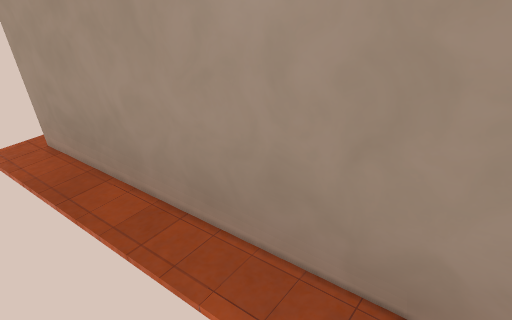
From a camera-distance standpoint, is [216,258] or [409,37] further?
[216,258]

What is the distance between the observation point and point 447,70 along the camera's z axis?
1.00 meters

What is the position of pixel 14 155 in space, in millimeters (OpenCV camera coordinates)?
(-2336, -44, 3337)

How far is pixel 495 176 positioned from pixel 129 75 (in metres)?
1.87

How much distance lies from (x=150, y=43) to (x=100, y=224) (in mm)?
1207

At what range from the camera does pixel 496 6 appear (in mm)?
877

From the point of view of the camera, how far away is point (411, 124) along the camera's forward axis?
1.13m

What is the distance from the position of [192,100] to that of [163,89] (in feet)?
0.76

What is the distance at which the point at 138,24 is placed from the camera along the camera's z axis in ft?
5.93

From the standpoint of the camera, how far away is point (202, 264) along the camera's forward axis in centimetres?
185.5

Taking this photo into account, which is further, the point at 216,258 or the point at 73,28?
the point at 73,28

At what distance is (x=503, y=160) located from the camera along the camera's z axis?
3.305 ft

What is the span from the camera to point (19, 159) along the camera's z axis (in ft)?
10.65

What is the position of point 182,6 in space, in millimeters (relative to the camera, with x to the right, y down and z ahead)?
(-332, -694, 1558)

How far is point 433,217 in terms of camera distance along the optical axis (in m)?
1.22

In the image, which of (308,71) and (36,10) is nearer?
(308,71)

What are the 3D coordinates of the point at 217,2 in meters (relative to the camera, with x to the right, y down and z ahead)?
(-0.159, -0.651, 1.426)

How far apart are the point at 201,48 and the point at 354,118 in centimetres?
78.6

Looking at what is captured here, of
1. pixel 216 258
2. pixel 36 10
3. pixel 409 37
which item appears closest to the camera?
pixel 409 37

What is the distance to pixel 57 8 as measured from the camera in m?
2.27

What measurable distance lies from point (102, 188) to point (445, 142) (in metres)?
2.38

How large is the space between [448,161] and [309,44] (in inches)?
24.15

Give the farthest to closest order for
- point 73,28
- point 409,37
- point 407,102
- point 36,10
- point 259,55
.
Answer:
point 36,10 → point 73,28 → point 259,55 → point 407,102 → point 409,37
